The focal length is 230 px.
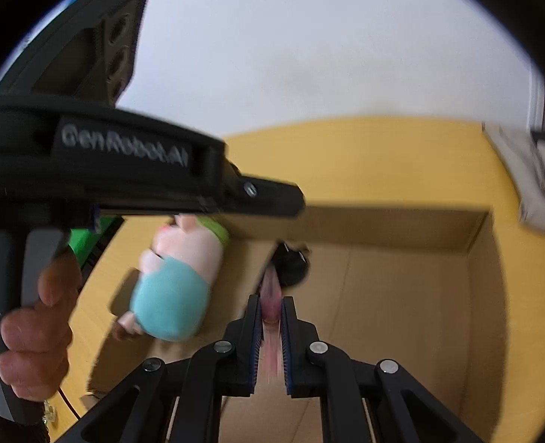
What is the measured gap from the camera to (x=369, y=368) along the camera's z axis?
2.47 inches

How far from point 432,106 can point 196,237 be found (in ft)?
2.257

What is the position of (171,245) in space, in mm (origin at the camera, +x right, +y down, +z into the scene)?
(-131, 30, 279)

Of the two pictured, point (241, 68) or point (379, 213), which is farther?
point (241, 68)

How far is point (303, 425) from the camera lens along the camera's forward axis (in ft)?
0.532

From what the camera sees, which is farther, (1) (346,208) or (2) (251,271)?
(2) (251,271)

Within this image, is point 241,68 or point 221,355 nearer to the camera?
point 221,355

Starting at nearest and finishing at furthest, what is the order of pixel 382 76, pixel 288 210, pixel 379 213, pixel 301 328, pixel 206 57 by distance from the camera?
1. pixel 301 328
2. pixel 288 210
3. pixel 379 213
4. pixel 382 76
5. pixel 206 57

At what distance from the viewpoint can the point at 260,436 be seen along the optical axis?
6.44 inches

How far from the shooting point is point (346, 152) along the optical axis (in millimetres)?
472

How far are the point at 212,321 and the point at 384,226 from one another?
10.18 inches

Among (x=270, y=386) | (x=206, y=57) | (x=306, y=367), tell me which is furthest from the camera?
(x=206, y=57)

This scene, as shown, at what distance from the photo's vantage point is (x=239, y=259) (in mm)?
347

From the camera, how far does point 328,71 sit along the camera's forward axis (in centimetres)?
52.9

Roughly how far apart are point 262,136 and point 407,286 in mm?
588

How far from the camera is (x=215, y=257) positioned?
31.8 cm

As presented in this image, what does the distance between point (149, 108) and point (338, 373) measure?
103.6 centimetres

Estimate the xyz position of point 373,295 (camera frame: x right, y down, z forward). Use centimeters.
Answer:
(11.9, 8.3, 24.0)

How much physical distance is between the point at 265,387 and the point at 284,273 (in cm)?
14.7

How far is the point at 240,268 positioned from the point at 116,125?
304 millimetres

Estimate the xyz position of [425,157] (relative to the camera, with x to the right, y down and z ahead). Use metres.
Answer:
(0.308, -0.136, 0.380)

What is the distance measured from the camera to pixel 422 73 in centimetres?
42.7

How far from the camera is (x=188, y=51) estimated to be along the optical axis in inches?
22.15
